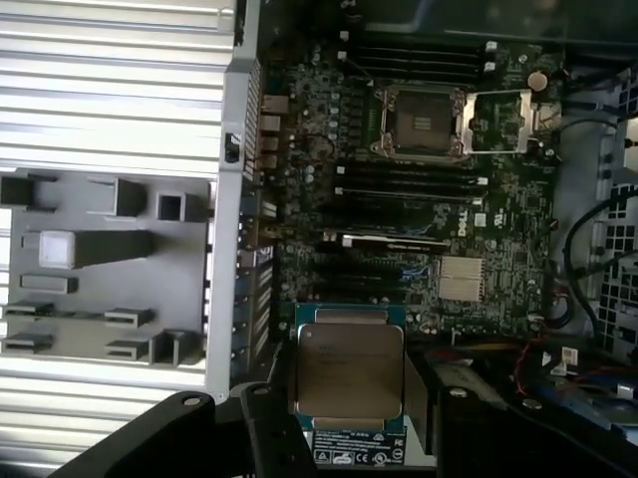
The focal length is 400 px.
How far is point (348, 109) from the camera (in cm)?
40.6
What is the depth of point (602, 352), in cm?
40.3
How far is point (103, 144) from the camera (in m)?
0.43
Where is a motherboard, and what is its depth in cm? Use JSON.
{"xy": [411, 159], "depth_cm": 40.6}
